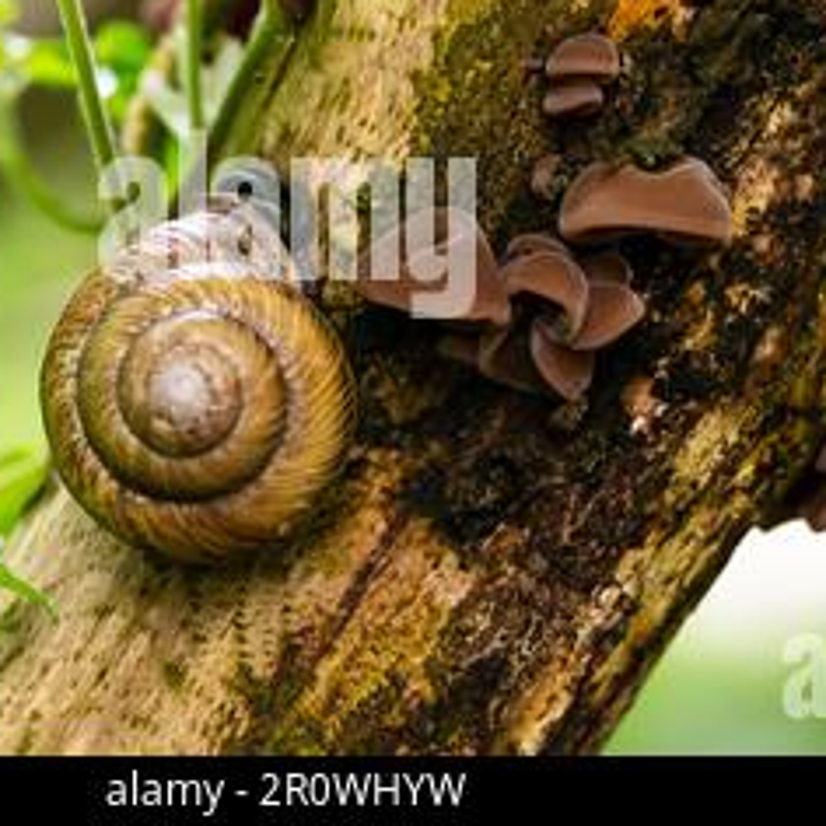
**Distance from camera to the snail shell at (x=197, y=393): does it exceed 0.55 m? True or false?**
False

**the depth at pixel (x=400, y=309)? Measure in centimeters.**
34.2 cm

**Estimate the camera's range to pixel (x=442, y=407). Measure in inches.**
13.6 in

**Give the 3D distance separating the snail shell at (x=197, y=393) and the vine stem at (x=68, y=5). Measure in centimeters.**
5.5 cm

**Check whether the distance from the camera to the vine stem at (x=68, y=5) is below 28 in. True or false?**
True

